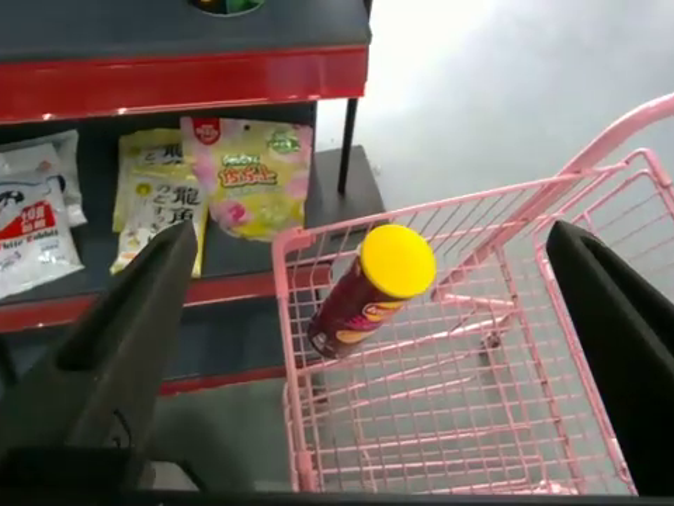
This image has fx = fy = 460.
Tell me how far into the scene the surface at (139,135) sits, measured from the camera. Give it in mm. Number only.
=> 777
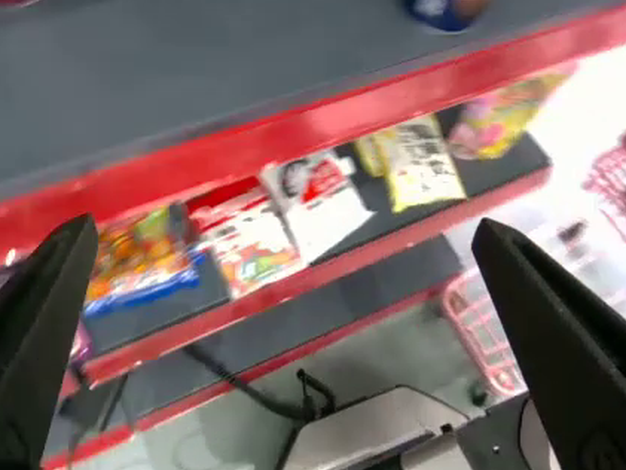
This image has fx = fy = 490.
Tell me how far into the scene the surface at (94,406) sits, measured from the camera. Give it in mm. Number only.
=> 914
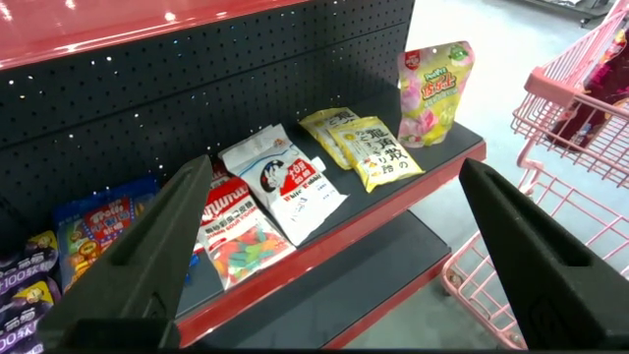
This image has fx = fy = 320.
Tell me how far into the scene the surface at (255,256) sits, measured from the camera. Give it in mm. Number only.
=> 507
